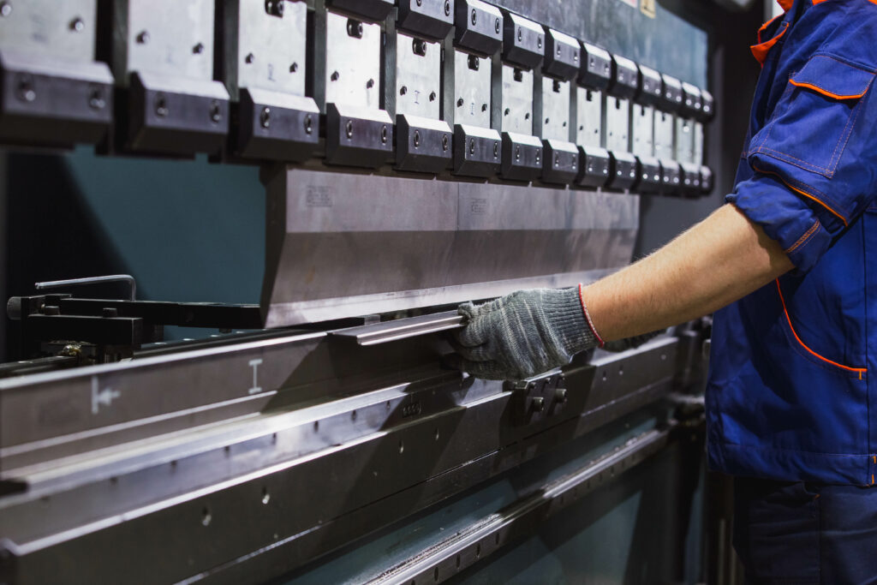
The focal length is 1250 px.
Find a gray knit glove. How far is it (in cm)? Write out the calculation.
Location: (522, 334)
Edges: (448, 361), (583, 319)
Size in pixels = sqrt((583 - 448)**2 + (361 - 319)**2) = 141 px
Real size ~ 17.5 cm
Depth = focal length * real size / size in pixels = 1250 * 17.5 / 141 = 155.1 cm
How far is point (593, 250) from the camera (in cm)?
209.1
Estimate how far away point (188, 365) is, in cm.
130.0
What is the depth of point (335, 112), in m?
1.405
